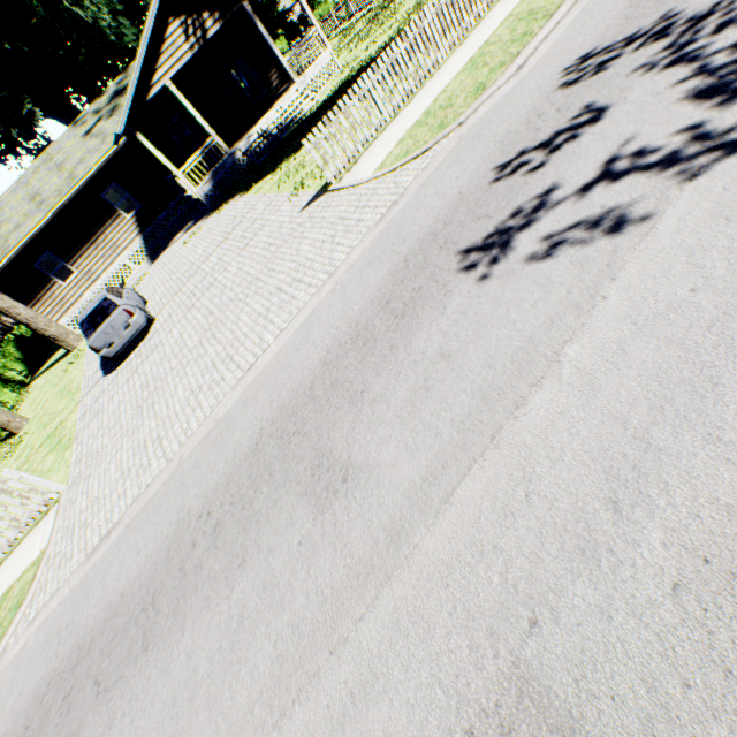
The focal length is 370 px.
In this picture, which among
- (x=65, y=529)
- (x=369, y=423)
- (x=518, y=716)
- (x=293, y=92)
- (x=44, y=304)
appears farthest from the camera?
(x=44, y=304)

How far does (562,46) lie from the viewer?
6.91m

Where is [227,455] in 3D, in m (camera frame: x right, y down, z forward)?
(-2.21, 1.36, 5.77)

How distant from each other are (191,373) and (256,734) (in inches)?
263

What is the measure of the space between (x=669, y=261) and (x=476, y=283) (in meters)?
1.91

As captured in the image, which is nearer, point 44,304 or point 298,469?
point 298,469

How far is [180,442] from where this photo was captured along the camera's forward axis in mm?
6855

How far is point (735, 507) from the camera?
2.29 meters

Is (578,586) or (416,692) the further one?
(416,692)

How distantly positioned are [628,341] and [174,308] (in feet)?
42.3

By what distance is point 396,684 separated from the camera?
9.20 feet

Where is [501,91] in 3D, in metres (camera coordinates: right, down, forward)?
(2.63, -5.47, 7.28)

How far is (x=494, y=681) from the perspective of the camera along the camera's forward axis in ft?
8.17

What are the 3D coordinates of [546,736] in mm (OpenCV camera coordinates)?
(1070, 2213, 2217)

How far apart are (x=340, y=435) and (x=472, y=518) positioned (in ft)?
6.42

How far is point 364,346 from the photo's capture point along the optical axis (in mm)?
5301

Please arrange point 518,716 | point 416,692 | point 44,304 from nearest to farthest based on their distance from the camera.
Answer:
point 518,716, point 416,692, point 44,304

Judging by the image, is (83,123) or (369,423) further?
(83,123)

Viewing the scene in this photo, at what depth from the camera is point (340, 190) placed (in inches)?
370

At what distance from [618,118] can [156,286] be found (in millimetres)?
16989

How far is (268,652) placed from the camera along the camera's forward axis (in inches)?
140

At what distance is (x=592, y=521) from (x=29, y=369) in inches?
1220

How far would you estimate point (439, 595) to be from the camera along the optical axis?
117 inches
